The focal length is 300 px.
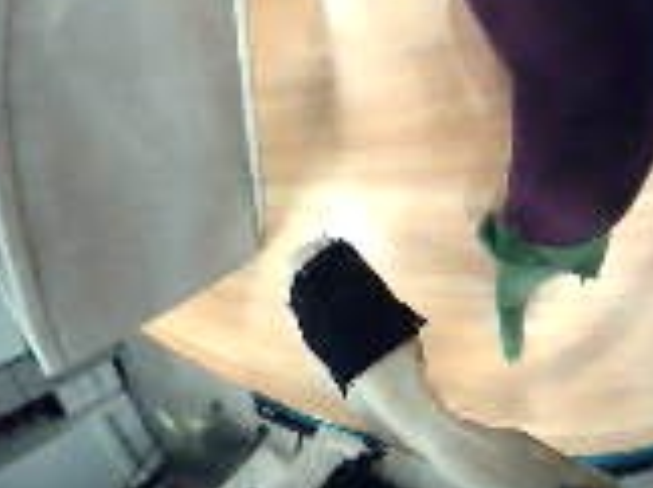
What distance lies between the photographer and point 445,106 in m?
0.144

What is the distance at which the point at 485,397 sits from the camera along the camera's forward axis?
20.1cm

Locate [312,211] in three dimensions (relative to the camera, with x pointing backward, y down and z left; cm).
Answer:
(-20.2, -2.1, 0.9)

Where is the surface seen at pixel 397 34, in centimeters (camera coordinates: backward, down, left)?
(-13.8, -11.0, -4.1)

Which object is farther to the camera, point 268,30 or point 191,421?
point 191,421

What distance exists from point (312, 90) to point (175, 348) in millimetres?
352

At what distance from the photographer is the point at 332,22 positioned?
0.484 ft

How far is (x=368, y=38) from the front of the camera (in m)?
0.144

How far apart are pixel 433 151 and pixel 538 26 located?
88 millimetres

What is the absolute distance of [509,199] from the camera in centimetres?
12.2

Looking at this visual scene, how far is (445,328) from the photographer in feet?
0.637

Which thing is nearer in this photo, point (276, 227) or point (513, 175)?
point (513, 175)

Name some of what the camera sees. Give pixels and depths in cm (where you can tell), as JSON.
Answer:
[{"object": "purple toy eggplant", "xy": [574, 54]}, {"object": "grey rectangular container", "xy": [114, 74], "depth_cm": 10.1}]

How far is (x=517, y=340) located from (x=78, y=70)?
24.5cm

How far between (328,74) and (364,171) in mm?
62

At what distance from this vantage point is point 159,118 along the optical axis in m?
0.128

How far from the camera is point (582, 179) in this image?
8.7cm

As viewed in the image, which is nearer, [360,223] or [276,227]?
[360,223]
